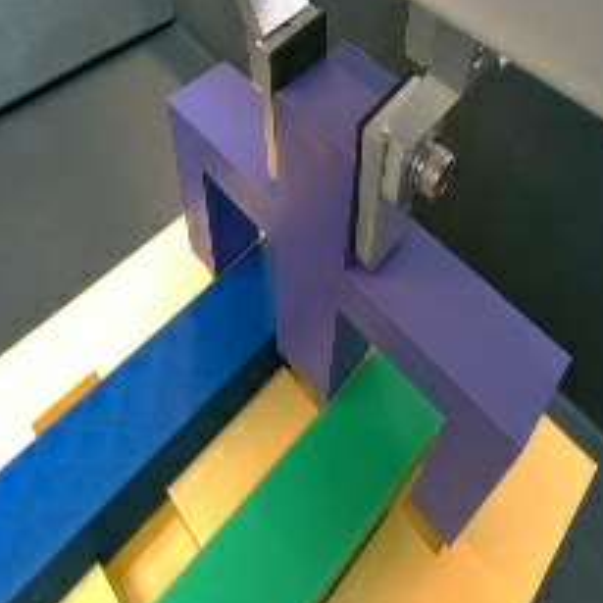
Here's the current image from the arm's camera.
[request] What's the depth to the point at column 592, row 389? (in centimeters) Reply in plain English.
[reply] The depth is 27.4 centimetres.
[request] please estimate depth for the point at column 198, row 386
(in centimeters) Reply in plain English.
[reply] Somewhere near 19.5 centimetres.
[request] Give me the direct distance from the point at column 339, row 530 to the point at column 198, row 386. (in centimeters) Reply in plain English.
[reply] I'd say 7.3 centimetres.
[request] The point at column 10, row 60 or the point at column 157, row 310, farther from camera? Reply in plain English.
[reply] Farther: the point at column 10, row 60
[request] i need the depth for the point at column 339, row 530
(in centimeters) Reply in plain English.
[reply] Approximately 17.0 centimetres.
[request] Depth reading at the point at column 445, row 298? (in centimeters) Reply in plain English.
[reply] Its depth is about 13.6 centimetres.
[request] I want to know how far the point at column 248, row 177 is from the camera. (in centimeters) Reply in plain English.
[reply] 15.7 centimetres, roughly.
